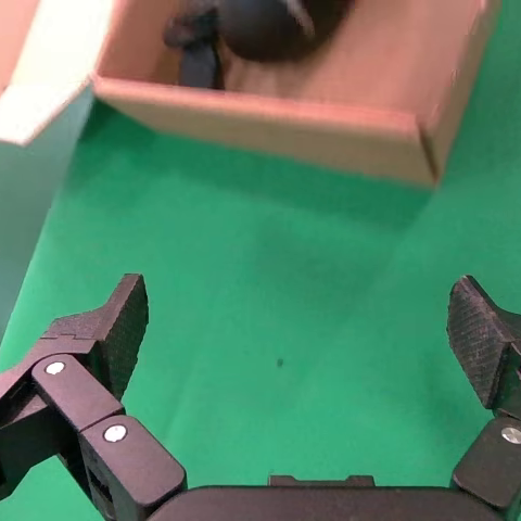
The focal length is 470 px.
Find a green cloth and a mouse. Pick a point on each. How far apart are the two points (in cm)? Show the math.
Green cloth: pixel (301, 261), depth ~ 23.1 cm
Mouse: pixel (272, 29), depth ~ 23.7 cm
Offset across the image ~ 11.8 cm
Depth offset = 23.7 - 23.1 = 0.6 cm
Total distance = sqrt(offset across the image**2 + depth offset**2) = sqrt(11.8**2 + 0.6**2) = 11.8 cm
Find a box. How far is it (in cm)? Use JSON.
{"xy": [65, 51], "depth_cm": 34.0}
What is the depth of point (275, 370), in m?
0.23
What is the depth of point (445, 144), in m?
0.20
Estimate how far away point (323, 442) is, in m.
0.21
